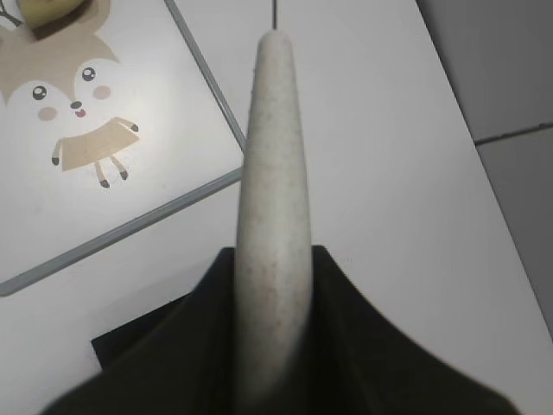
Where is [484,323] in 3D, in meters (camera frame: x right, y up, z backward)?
(0.201, -0.129, -0.416)

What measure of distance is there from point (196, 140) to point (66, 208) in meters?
0.111

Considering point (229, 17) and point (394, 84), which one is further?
point (394, 84)

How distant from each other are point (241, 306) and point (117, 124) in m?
0.287

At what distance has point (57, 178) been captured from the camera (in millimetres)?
320

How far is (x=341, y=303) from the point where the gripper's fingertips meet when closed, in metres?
0.037

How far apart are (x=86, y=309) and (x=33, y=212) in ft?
0.271

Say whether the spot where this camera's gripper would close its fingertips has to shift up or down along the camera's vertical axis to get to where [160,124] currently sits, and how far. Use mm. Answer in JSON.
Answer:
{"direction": "up", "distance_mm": 79}

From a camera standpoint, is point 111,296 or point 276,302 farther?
point 111,296

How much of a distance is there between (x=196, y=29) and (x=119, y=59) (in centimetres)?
6.9

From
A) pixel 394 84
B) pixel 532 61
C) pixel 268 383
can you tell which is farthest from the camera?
pixel 394 84

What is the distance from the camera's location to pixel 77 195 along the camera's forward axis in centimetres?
32.3

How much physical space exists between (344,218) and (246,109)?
0.132m

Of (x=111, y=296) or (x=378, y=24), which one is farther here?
(x=378, y=24)

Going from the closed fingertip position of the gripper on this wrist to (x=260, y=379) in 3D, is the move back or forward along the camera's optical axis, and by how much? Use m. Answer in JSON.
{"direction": "back", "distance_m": 0.040}

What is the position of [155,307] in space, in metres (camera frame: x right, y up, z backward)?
(-0.097, -0.091, -0.336)

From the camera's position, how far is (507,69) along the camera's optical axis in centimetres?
37.7

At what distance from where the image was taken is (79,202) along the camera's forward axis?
32.3 centimetres

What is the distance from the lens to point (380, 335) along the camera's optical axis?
76 mm

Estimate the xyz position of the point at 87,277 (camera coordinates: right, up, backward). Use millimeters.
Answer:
(-145, -65, -326)

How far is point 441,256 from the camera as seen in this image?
0.411 metres

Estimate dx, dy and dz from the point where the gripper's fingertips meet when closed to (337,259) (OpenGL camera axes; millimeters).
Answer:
(55, -36, -262)

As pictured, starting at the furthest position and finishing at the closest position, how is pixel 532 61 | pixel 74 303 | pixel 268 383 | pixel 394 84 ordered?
pixel 394 84 > pixel 532 61 > pixel 74 303 > pixel 268 383

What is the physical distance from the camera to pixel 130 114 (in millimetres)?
339

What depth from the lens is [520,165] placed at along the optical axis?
0.399 meters

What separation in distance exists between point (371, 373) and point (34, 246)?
1.028 feet

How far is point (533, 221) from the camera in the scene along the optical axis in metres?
0.409
